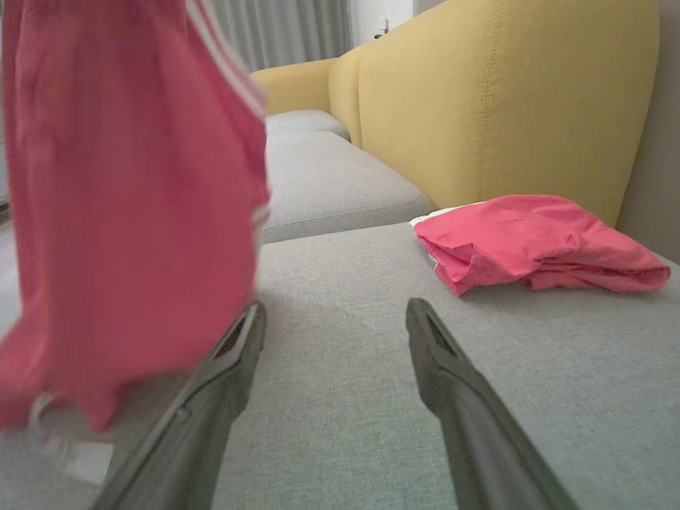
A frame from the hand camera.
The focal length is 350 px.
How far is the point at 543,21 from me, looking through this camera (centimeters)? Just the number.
50.9
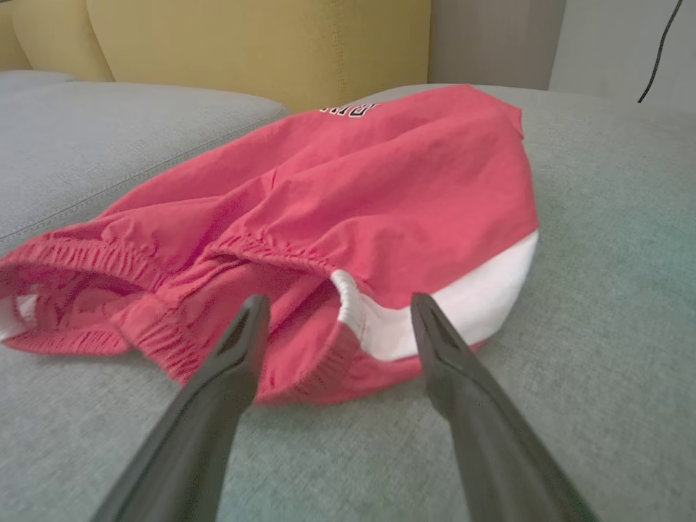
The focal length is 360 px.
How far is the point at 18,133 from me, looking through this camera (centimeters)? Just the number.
57.8
